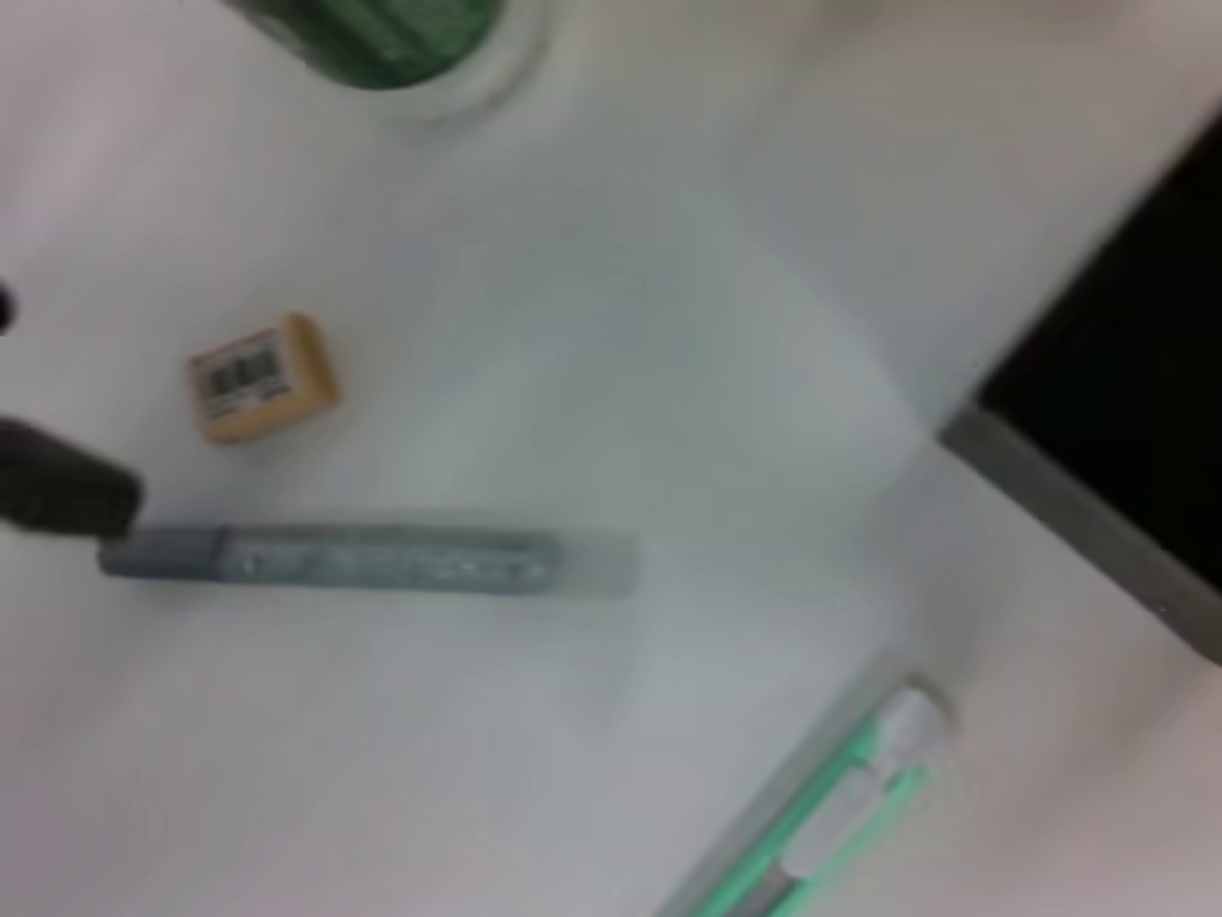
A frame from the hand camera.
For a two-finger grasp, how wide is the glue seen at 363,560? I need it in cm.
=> 1.5 cm.
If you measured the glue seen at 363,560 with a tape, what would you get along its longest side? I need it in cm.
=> 11.3 cm.
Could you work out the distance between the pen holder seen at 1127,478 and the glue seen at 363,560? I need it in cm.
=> 17.4 cm.
